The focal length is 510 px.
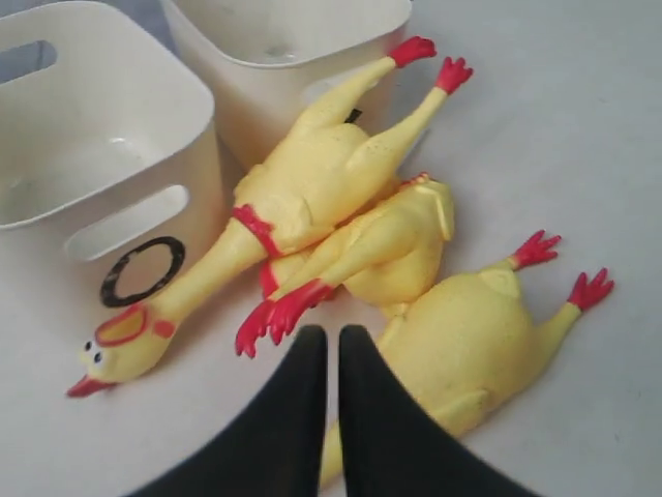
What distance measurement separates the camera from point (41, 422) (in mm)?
350

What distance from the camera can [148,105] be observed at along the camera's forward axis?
47.3 centimetres

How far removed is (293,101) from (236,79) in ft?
0.154

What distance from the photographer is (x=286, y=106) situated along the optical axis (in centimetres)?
40.6

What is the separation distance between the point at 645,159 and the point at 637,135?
4.0cm

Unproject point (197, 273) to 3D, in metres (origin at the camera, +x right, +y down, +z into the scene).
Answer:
(-0.095, 0.035, 0.367)

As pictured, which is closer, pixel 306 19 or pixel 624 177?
pixel 624 177

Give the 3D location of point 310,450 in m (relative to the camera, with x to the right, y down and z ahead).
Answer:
(-0.003, 0.031, 0.071)

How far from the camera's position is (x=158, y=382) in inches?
14.49

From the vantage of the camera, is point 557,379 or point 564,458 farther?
point 557,379

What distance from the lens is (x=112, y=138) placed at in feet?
1.749

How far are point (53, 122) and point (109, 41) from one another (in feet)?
0.348

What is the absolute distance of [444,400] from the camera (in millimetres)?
298

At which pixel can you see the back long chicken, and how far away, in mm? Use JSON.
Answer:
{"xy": [311, 176], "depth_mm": 378}

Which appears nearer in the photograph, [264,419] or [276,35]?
[264,419]

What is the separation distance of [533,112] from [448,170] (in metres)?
0.143

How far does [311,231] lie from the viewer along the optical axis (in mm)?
379

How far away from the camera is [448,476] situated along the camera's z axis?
0.205ft
